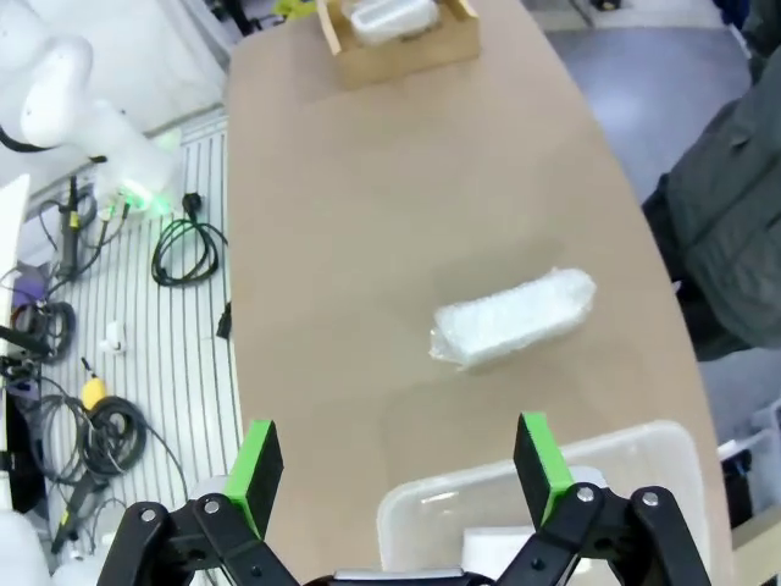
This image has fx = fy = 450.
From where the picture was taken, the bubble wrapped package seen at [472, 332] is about 18.1 inches away.
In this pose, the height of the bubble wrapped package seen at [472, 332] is 3.1 inches.
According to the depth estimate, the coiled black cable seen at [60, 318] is 31.4 inches from the camera.
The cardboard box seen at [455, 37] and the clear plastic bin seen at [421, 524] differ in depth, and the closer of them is the clear plastic bin.
